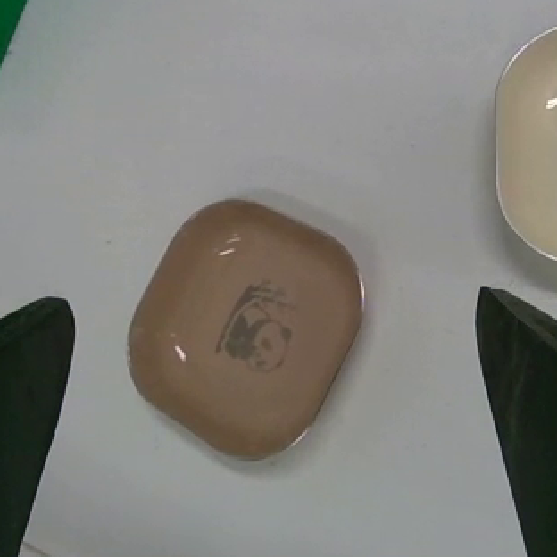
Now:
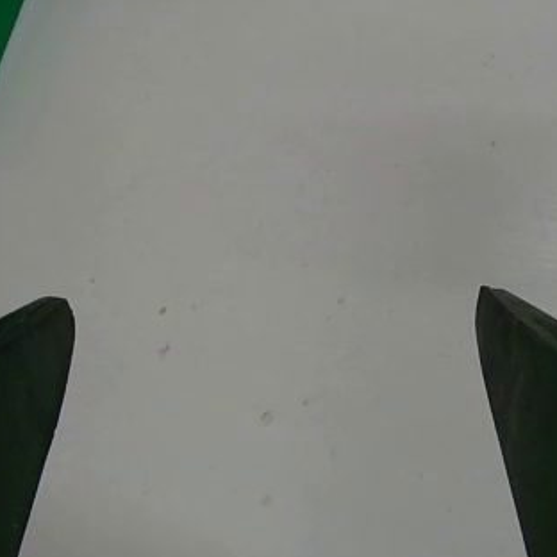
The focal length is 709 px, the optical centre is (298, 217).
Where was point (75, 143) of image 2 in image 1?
[95, 106]
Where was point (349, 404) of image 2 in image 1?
[356, 374]
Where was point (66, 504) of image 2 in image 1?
[79, 455]
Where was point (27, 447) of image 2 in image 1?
on the gripper
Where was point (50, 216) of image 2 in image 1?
[68, 177]
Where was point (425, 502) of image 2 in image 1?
[425, 469]
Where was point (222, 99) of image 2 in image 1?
[243, 70]
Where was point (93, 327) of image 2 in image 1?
[109, 288]
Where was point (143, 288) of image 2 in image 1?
[159, 252]
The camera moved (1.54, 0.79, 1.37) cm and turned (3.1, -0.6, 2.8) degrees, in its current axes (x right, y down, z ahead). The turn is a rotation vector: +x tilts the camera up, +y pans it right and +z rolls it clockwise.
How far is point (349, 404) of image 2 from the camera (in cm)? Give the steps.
In image 1: (356, 374)
Lens distortion: small
Corrected for the turn = (356, 374) rotated by (-3.1, 0.6, -2.8) degrees = (373, 412)
Disparity in x = 373 − 349 = 24 px
Pixels from centre = 373 − 298 = 75 px
Depth = (focal length × move right − pixels from centre × move ahead) / disparity = (709 × 1.54 − 75 × 1.37) / 24 = (1091.86 − 102.75) / 24 = 989.11 / 24 = 41.2 cm
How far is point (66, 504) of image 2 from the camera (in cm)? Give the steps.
In image 1: (79, 455)
Lens distortion: small
Corrected for the turn = (79, 455) rotated by (-3.1, 0.6, -2.8) degrees = (96, 508)
Disparity in x = 96 − 66 = 30 px
Pixels from centre = 96 − 298 = -202 px
Depth = (focal length × move right − pixels from centre × move ahead) / disparity = (709 × 1.54 − (-202) × 1.37) / 30 = (1091.86 − (-276.74)) / 30 = 1368.6 / 30 = 45.6 cm
